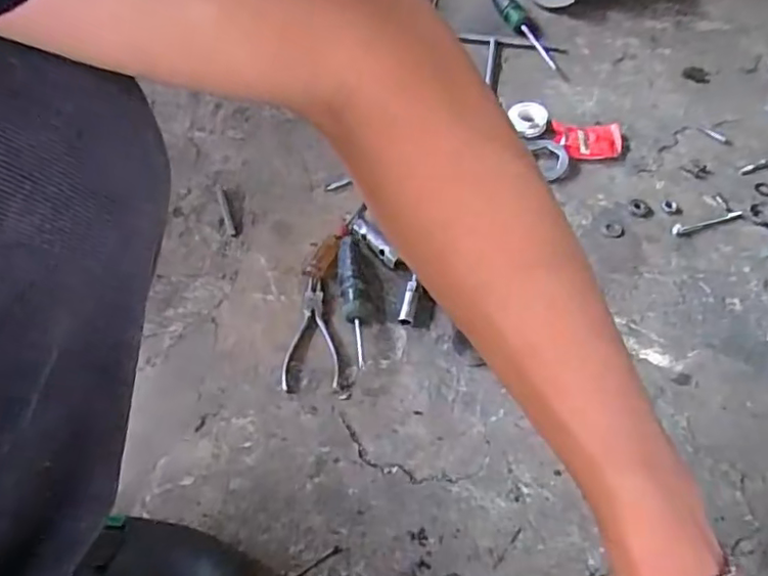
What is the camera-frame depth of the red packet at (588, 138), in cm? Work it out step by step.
Edges: (552, 139), (624, 142)
Physical size across the view ≈ 9.2 cm
Size in pixels = √((624 − 552)² + (142 − 139)²) = 72 px
Focal length ≈ 600 px
Distance = focal length × physical size / size in pixels = 600 × 9.2 / 72 = 76.7 cm
